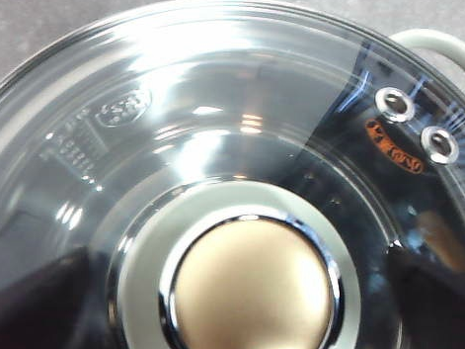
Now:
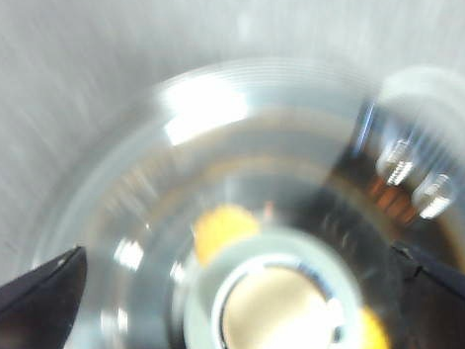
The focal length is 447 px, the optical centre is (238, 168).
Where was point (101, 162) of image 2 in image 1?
[30, 91]
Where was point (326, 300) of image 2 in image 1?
[324, 262]
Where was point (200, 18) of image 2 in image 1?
out of view
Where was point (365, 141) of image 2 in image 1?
[365, 89]
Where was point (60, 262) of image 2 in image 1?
on the gripper
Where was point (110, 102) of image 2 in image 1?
hidden
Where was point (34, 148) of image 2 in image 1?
out of view
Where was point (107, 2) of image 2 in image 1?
out of view
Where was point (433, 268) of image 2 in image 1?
on the gripper
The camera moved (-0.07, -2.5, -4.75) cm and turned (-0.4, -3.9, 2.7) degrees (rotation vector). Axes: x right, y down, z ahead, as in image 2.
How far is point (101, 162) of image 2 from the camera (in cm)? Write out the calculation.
Match in image 1: (30, 91)
Lens distortion: small
Without the rotation = (30, 91) rotated by (0.4, 3.9, -2.7) degrees = (62, 99)
Disparity in y = 99 - 162 = -63 px
Pixels from centre = 99 - 168 = -69 px
Depth = (focal length * move down - pixels from centre * move ahead) / disparity = (447 * (-2.5) - (-69) * (-4.75)) / (-63) = (-1117.5 - 327.75) / (-63) = -1445.25 / (-63) = 22.9 cm
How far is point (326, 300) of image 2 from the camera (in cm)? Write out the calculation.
Match in image 1: (324, 262)
Lens distortion: small
Without the rotation = (324, 262) rotated by (0.4, 3.9, -2.7) degrees = (360, 255)
Disparity in y = 255 - 300 = -45 px
Pixels from centre = 255 - 168 = 87 px
Depth = (focal length * move down - pixels from centre * move ahead) / disparity = (447 * (-2.5) - 87 * (-4.75)) / (-45) = (-1117.5 - (-413.25)) / (-45) = -704.25 / (-45) = 15.7 cm
